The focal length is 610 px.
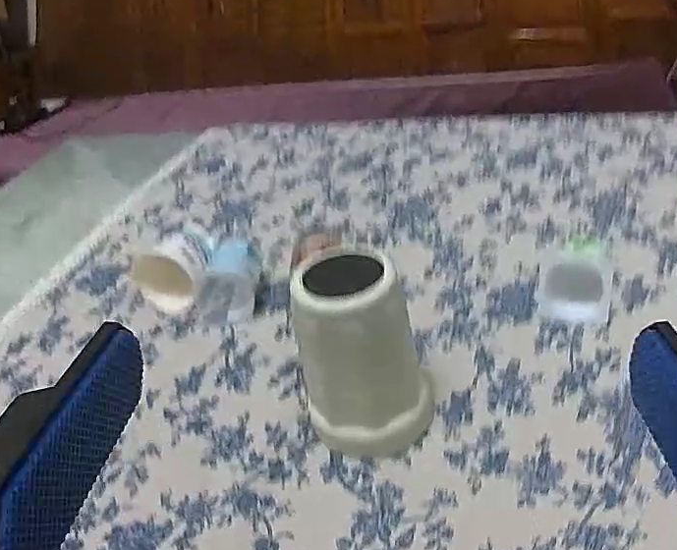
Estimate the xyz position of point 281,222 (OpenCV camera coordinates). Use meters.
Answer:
(-0.070, -0.064, 0.742)

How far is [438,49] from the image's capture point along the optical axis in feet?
4.92

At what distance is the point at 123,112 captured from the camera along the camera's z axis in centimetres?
168.6

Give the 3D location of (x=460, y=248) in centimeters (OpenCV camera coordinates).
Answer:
(12.8, -2.6, 63.0)

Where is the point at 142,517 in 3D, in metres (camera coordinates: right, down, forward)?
(-0.143, 0.182, 0.405)

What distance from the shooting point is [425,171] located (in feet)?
2.60

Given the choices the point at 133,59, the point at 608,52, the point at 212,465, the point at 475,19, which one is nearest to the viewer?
the point at 212,465

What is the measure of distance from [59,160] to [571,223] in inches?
37.69

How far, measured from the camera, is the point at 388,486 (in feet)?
1.32

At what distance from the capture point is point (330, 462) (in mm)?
430

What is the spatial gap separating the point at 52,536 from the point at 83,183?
1.00 metres

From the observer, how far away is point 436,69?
152.4 cm

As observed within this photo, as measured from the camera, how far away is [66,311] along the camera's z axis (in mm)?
645

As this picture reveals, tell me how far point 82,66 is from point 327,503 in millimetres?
1995

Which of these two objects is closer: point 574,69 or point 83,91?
point 574,69

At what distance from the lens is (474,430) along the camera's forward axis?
1.407 ft

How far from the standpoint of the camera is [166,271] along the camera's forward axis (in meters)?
0.60

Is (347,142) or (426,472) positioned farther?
(347,142)

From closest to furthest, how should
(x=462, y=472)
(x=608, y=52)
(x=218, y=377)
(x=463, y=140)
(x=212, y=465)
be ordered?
(x=462, y=472) → (x=212, y=465) → (x=218, y=377) → (x=463, y=140) → (x=608, y=52)

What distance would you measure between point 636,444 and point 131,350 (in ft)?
1.24

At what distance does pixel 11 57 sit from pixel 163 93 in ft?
2.01

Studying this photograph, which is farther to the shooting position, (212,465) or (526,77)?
(526,77)

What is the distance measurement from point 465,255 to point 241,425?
289 mm
